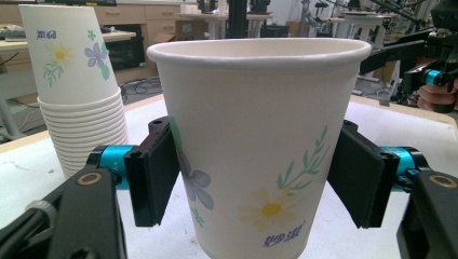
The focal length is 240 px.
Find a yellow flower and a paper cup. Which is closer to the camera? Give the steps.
Yellow flower: at (271, 213), depth ≈ 7.8 cm
Paper cup: at (75, 80), depth ≈ 20.1 cm
Comparison: 7.8 < 20.1
Closer: yellow flower
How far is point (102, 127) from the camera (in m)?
0.230
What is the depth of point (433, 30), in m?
0.305
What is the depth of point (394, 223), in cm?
22.9
